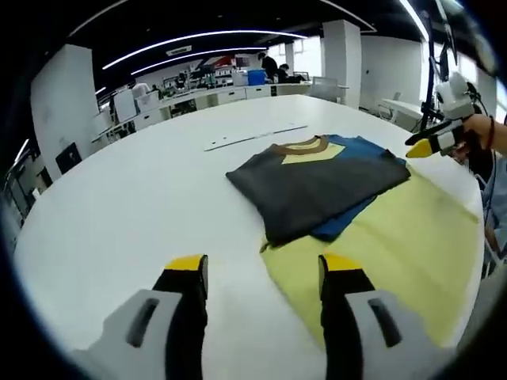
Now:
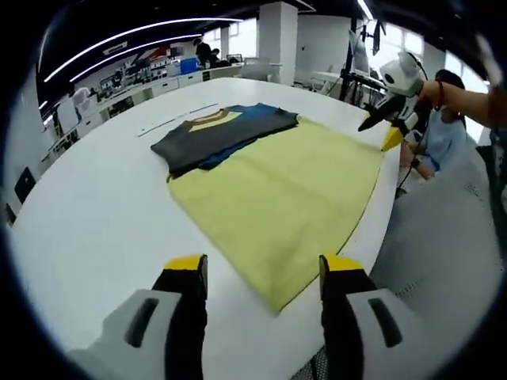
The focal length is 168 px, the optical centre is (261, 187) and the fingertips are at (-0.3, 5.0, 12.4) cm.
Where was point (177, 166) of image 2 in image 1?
[281, 231]
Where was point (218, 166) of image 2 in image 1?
[340, 238]
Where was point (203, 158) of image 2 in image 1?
[318, 222]
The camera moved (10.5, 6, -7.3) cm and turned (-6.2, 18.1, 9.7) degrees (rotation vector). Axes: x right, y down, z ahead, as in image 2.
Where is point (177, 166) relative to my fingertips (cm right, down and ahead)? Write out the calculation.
Same point in image 1: (281, 231)
Lens distortion: too large to triangulate
Depth ~ 24.8 cm
Right of the camera ~ -13.6 cm
Down from the camera ~ -3.4 cm
From the fingertips = (right, down, depth) - fingertips = (-13.6, -3.4, 24.8) - (-0.3, 5.0, 12.4) = (-13.3, -8.4, 12.4) cm
Between the fingers? no
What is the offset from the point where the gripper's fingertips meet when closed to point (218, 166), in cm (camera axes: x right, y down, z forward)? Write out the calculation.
Same point in image 1: (340, 238)
Lens distortion: too large to triangulate
Depth ~ 25.8 cm
Right of the camera ~ -6.8 cm
Down from the camera ~ -3.3 cm
From the fingertips = (right, down, depth) - fingertips = (-6.8, -3.3, 25.8) - (-0.3, 5.0, 12.4) = (-6.5, -8.3, 13.4) cm
Between the fingers? no
